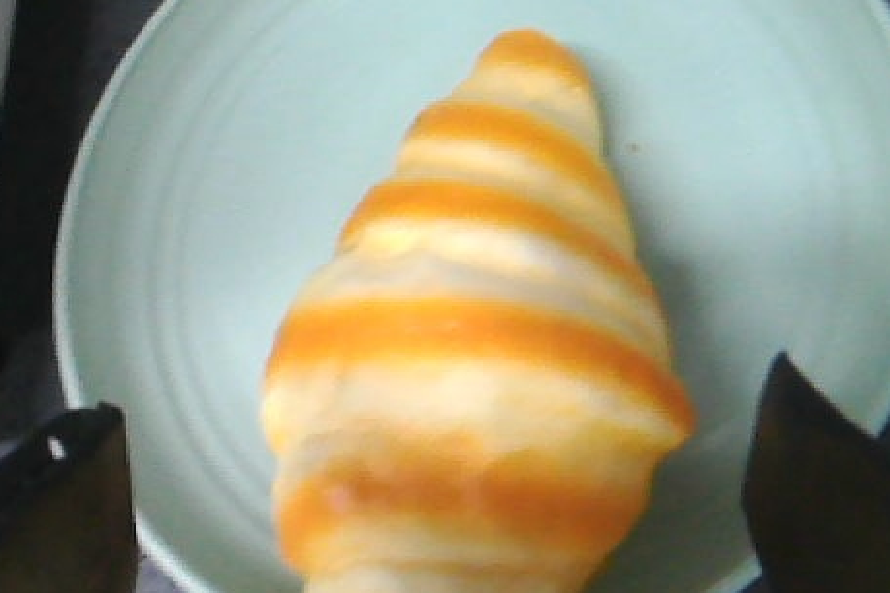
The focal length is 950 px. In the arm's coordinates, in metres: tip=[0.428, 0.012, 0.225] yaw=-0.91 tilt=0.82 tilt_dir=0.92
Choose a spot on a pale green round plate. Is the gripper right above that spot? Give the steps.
Pale green round plate: at (772, 39)
Going straight down, the gripper lands at: (518, 518)
Error right in the image ≈ 0.059 m
Error up in the image ≈ 0.109 m
Image right, in the arm's axes = (cos(yaw), sin(yaw)) = (cos(-0.91), sin(-0.91)) = (0.614, -0.790)
Image up, in the arm's axes = (-sin(yaw), cos(yaw)) = (0.790, 0.614)
Move = error right · image right + error up · image up = 0.059 · (0.614, -0.790) + 0.109 · (0.790, 0.614) = (0.122, 0.020) m
Target = tip + move = (0.428, 0.012) + (0.122, 0.020) = (0.550, 0.032) m
Length of the move = √(0.122² + 0.020²) = 0.124 m
Lined up (within 0.02 m)? 0.124 ≥ 0.02, so no
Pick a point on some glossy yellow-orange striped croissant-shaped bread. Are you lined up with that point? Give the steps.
Glossy yellow-orange striped croissant-shaped bread: at (470, 388)
Going straight down, the gripper lands at: (518, 518)
Error right in the image ≈ -0.005 m
Error up in the image ≈ 0.020 m
Image right, in the arm's axes = (cos(yaw), sin(yaw)) = (cos(-0.91), sin(-0.91)) = (0.614, -0.790)
Image up, in the arm's axes = (-sin(yaw), cos(yaw)) = (0.790, 0.614)
Move = error right · image right + error up · image up = -0.005 · (0.614, -0.790) + 0.020 · (0.790, 0.614) = (0.013, 0.016) m
Target = tip + move = (0.428, 0.012) + (0.013, 0.016) = (0.441, 0.028) m
Length of the move = √(0.013² + 0.016²) = 0.021 m
Lined up (within 0.02 m)? 0.021 ≥ 0.02, so no
